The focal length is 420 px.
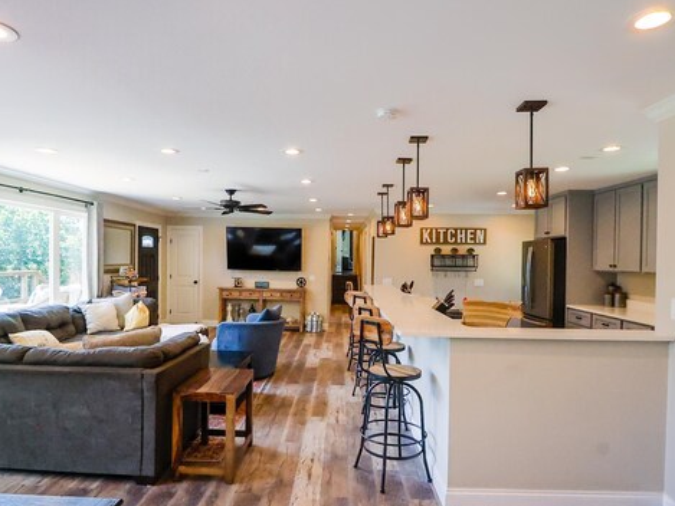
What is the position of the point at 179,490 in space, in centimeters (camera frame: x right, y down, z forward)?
(-100, 149, 253)

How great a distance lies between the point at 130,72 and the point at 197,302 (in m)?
6.93

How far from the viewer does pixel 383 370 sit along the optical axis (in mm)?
2866

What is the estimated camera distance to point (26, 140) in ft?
10.6

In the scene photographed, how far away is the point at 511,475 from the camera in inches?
96.4

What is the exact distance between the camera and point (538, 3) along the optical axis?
1507mm

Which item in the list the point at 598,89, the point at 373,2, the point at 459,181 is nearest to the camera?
the point at 373,2

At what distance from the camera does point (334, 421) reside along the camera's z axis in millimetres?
3679

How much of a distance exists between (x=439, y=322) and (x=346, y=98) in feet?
5.02

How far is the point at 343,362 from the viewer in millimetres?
5796

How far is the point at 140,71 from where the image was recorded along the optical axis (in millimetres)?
2027

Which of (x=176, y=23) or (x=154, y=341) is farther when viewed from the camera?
(x=154, y=341)

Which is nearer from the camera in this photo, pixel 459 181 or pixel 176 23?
pixel 176 23

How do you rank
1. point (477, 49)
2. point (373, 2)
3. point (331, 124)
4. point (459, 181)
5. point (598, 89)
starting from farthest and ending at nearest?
point (459, 181) → point (331, 124) → point (598, 89) → point (477, 49) → point (373, 2)

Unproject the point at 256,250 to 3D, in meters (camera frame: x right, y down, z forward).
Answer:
(-1.62, -0.03, 8.30)

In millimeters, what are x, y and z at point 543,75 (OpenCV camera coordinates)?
(974, -842, 2077)

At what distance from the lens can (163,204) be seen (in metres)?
7.24

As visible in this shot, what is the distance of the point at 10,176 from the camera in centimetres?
459

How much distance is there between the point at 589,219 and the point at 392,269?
3.05 meters

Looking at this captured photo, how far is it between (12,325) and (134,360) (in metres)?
2.50

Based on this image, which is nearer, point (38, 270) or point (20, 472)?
point (20, 472)

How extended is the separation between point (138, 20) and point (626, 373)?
118 inches

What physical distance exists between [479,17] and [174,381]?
2.69 metres
